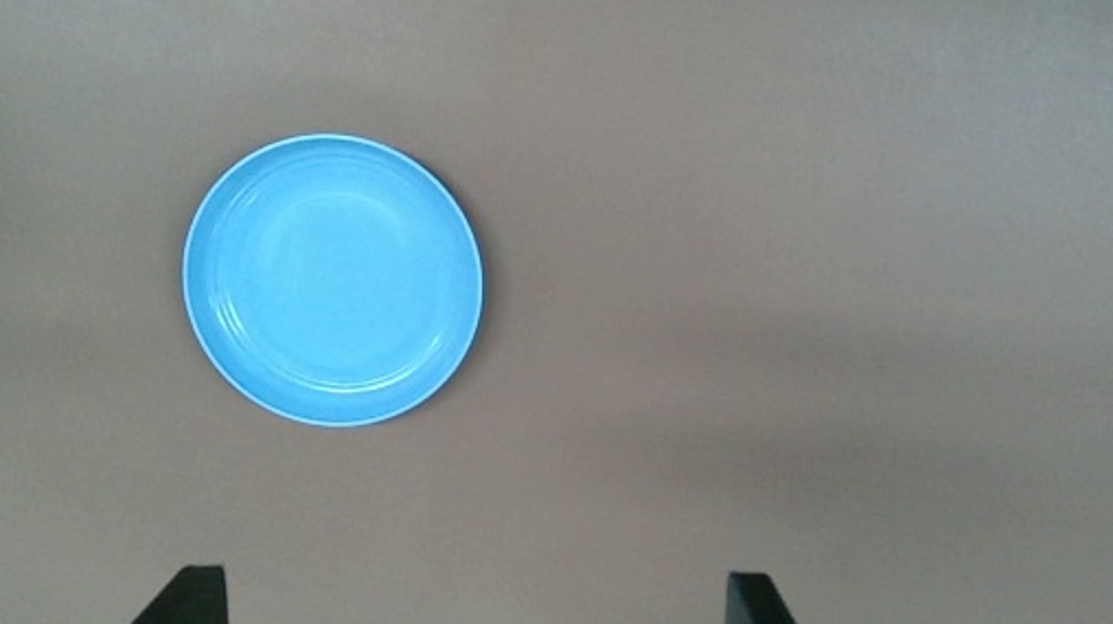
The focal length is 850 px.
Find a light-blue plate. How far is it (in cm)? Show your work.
Location: (331, 259)
Endpoints: (185, 280), (480, 280)
Span in pixels = 480 - 185 = 295 px
Actual span ≈ 19.7 cm
Depth = focal length × actual span / span in pixels = 850 × 19.7 / 295 = 56.8 cm
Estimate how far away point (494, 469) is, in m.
0.606
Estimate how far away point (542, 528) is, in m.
0.614
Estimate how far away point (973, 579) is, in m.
0.623
